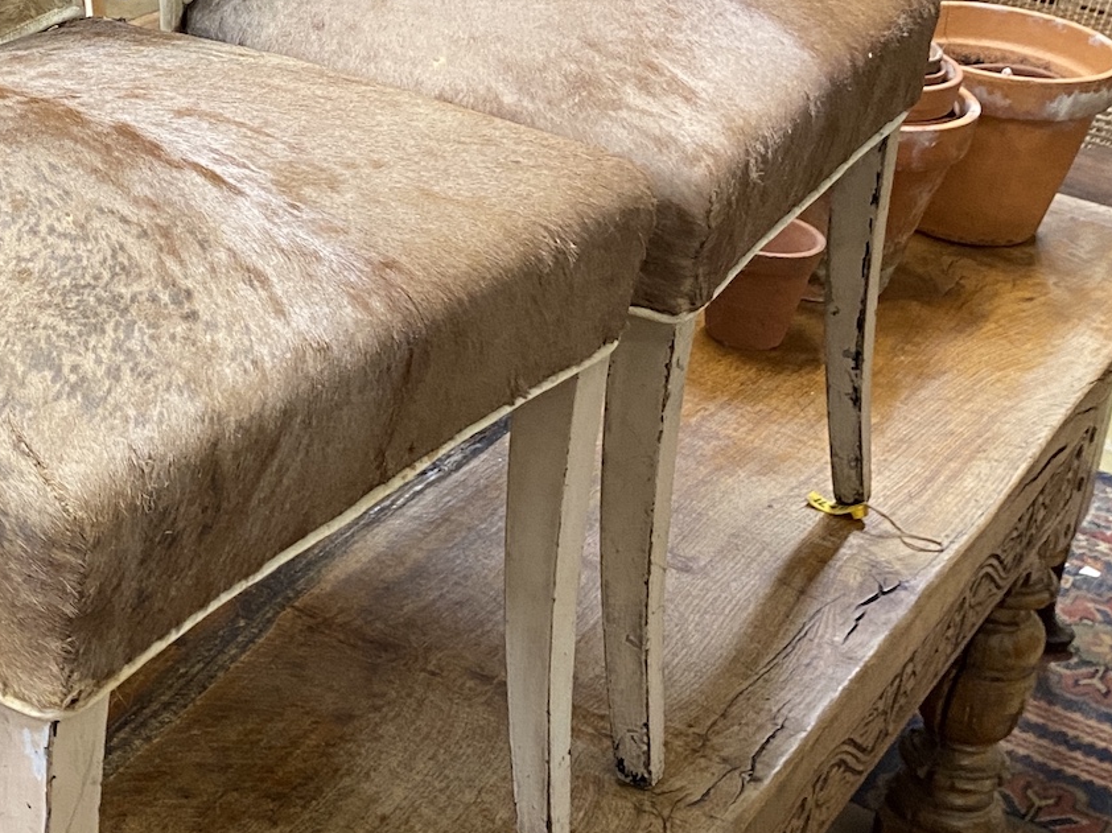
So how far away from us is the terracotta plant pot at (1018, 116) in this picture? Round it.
around 309cm

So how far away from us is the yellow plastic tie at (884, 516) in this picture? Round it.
around 277cm

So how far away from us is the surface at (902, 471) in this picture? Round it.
around 283cm

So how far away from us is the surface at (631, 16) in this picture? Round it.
around 253cm

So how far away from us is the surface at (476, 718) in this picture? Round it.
around 254cm

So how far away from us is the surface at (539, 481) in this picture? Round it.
around 235cm

